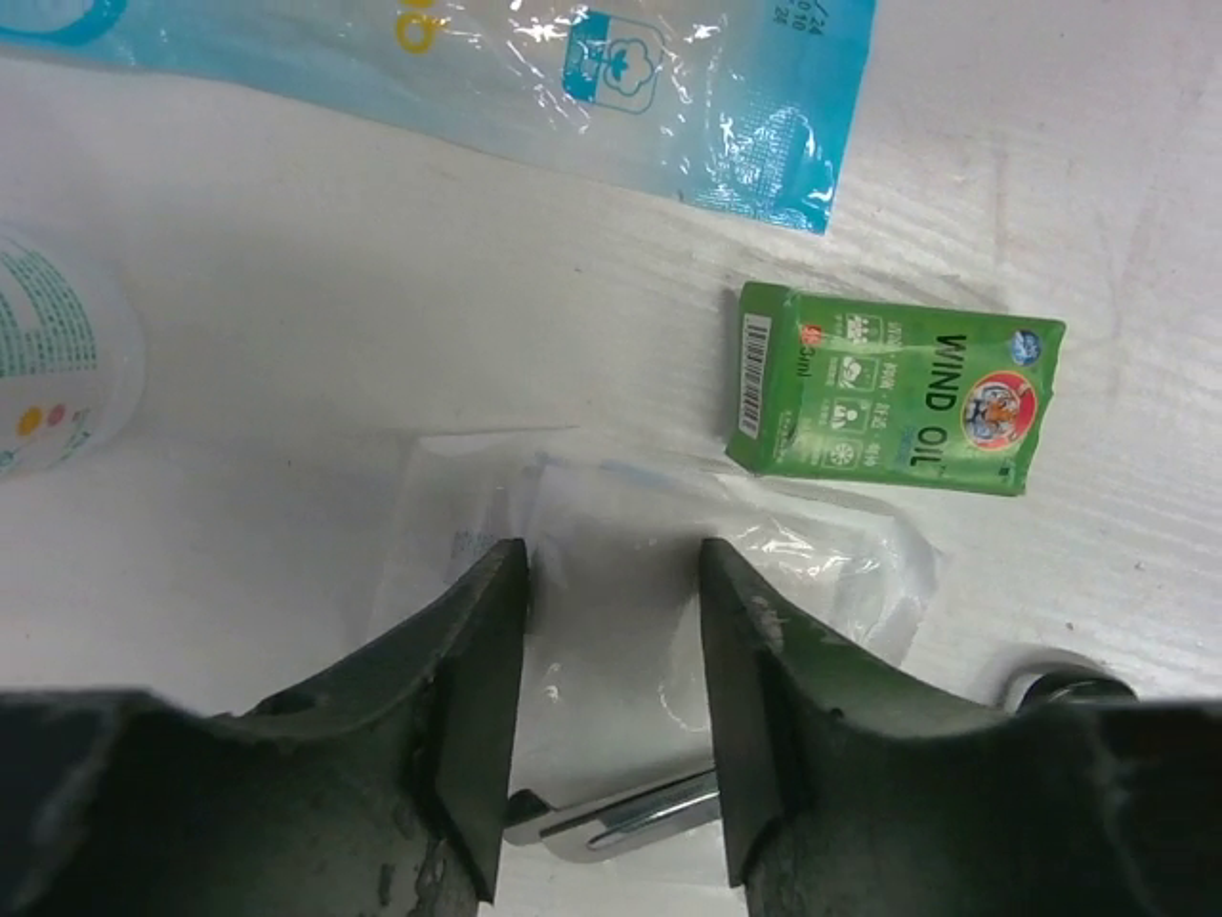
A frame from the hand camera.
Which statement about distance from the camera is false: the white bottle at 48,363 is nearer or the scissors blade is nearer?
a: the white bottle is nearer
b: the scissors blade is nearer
b
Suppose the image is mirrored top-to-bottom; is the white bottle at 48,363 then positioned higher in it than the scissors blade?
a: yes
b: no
b
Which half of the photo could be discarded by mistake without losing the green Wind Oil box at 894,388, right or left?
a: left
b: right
a
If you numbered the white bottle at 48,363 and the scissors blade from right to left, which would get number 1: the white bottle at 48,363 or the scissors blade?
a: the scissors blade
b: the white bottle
a
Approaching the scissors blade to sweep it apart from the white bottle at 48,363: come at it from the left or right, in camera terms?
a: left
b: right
a
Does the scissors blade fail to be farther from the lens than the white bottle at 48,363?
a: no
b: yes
a
